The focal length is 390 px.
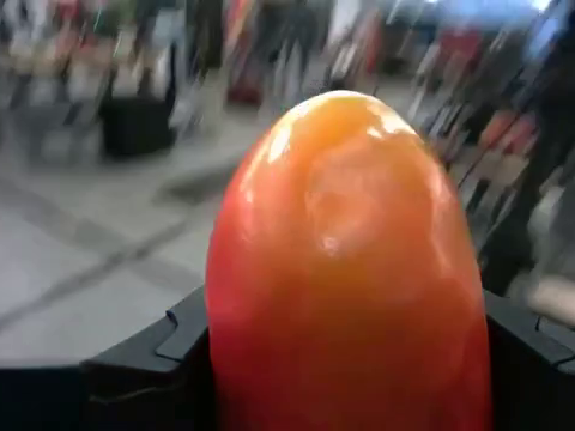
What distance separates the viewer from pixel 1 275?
6.722 feet

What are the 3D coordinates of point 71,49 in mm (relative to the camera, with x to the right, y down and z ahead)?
(-1868, -1439, 3467)

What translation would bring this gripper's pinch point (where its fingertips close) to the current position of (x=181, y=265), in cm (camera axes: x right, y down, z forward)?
(-62.4, 26.7, 216.8)

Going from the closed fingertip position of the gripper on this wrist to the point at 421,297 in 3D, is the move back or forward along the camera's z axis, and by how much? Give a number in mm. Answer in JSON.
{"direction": "back", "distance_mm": 45}

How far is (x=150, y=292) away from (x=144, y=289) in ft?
0.162

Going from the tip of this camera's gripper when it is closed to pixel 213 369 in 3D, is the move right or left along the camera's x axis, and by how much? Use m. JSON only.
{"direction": "left", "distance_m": 0.030}

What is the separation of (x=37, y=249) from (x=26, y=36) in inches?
84.82

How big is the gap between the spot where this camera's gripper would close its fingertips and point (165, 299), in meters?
2.031

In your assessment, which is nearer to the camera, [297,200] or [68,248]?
[297,200]

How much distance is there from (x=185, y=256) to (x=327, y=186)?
238.2 centimetres

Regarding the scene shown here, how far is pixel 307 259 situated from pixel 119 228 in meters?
2.754

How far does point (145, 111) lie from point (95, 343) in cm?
237.4

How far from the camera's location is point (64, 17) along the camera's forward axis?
3.421 metres

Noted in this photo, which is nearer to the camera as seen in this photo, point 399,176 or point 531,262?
point 399,176

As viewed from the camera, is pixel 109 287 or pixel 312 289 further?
pixel 109 287

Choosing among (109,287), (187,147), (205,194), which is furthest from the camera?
(187,147)

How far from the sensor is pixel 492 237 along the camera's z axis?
0.655m

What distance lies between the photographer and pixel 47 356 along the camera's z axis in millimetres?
1614

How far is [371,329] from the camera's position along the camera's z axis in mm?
62

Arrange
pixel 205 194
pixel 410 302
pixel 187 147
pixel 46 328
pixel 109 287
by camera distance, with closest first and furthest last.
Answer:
pixel 410 302 → pixel 46 328 → pixel 109 287 → pixel 205 194 → pixel 187 147

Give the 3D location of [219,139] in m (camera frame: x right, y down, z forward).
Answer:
(-0.758, -0.863, 4.467)

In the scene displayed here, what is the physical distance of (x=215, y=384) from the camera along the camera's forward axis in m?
0.070

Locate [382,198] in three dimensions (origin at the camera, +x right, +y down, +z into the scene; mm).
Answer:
(17, -3, 68)

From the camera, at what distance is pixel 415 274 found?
64 millimetres

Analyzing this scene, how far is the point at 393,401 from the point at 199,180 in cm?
345.5

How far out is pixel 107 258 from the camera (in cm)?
227.7

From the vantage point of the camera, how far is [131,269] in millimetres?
2188
